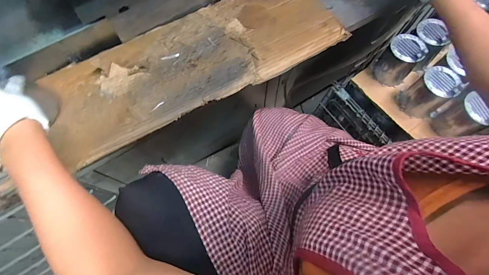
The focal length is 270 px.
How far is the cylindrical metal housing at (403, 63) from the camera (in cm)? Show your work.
Opposite edges: (418, 37), (377, 81)
True span ≈ 16.0 cm
Apparent span = √((418 − 377)² + (81 − 37)²) = 60 px
Depth = focal length × true span ÷ apparent span = 270 × 16.0 ÷ 60 = 72.0 cm
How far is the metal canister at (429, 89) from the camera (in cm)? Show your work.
Opposite edges: (402, 111), (454, 72)
True span ≈ 16.6 cm
Apparent span = √((454 − 402)² + (111 − 72)²) = 65 px
Depth = focal length × true span ÷ apparent span = 270 × 16.6 ÷ 65 = 69.0 cm
